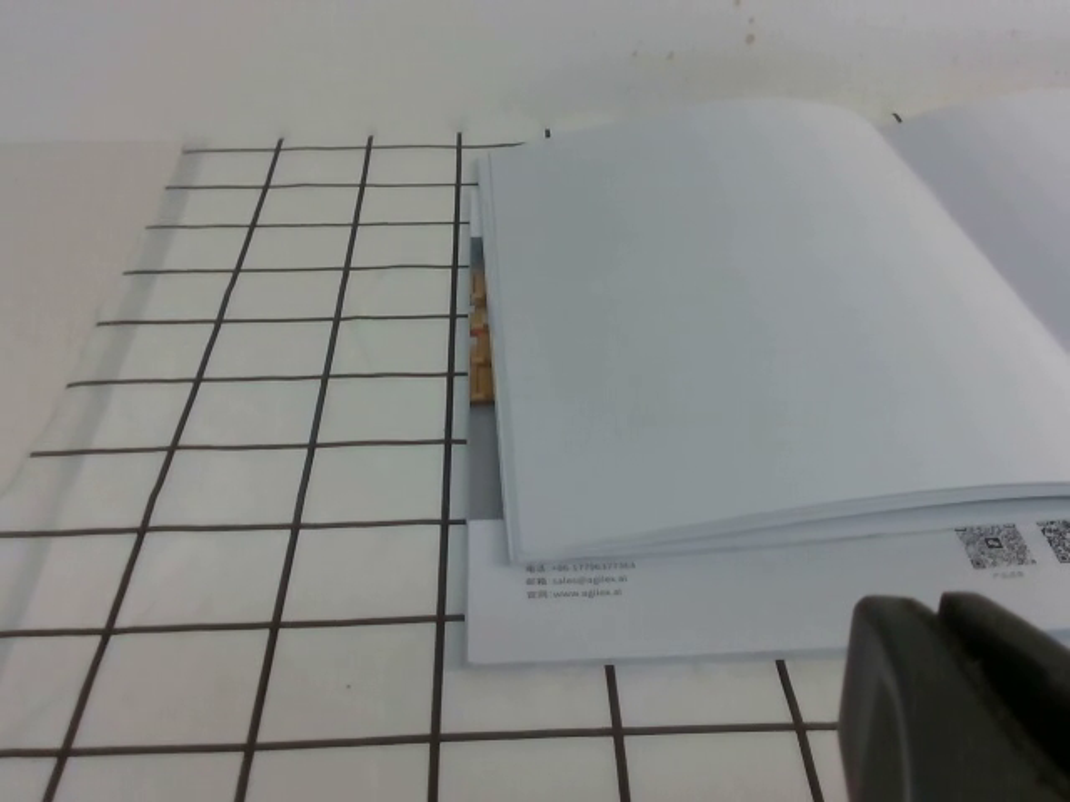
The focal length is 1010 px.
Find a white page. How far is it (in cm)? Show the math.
Location: (753, 333)
Endpoints: (496, 348), (1005, 284)
Apparent size = sqrt((1005 - 496)^2 + (348 - 284)^2) = 513 px
Actual size: about 21.6 cm
Distance from the camera = focal length * actual size / apparent size = 1010 * 21.6 / 513 = 42.5 cm
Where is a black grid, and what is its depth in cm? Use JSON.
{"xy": [619, 730], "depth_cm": 28.7}
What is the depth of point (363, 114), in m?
0.590
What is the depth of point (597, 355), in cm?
40.2
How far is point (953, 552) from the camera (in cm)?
33.3
